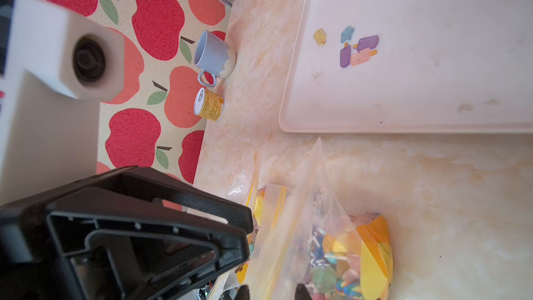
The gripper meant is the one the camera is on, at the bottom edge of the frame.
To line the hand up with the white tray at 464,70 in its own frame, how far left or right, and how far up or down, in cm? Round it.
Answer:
18 centimeters right, 9 centimeters up
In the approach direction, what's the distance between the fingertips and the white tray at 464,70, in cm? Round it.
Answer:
15 centimeters
